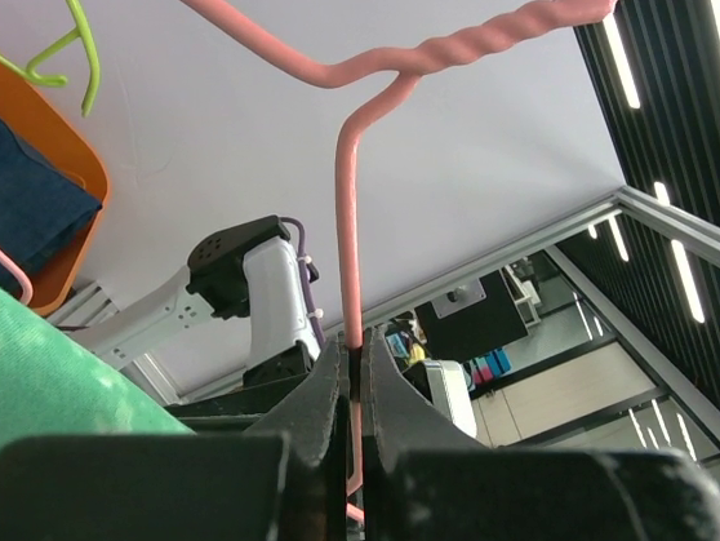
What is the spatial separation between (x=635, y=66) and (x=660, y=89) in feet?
0.697

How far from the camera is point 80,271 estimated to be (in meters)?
0.919

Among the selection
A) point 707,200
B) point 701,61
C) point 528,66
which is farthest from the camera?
point 707,200

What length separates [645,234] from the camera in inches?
149.47

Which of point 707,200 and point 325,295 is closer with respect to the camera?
point 325,295

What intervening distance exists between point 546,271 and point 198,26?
18.518ft

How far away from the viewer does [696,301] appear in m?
3.381

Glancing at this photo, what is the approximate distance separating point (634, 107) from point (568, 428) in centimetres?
283.4

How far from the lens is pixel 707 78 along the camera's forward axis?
2242mm

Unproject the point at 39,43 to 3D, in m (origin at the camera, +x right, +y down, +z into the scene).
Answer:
(-0.503, -0.356, 0.784)

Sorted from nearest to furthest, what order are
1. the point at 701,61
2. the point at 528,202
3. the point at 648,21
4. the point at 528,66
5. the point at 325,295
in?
1. the point at 528,66
2. the point at 528,202
3. the point at 325,295
4. the point at 701,61
5. the point at 648,21

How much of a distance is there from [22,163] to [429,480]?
780mm

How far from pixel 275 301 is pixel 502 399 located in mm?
5112

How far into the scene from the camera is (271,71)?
78.3cm

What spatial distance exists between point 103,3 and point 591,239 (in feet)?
15.849

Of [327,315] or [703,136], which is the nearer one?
[327,315]

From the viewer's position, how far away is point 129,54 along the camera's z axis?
2.553 ft

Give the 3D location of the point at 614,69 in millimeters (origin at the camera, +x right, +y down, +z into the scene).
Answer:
(1511, -1193, 2960)

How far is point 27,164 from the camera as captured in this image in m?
0.657

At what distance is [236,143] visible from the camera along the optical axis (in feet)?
2.714

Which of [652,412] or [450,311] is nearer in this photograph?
[450,311]

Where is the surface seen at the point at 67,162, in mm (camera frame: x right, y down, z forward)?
(-465, -172, 797)

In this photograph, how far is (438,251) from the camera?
88.8cm
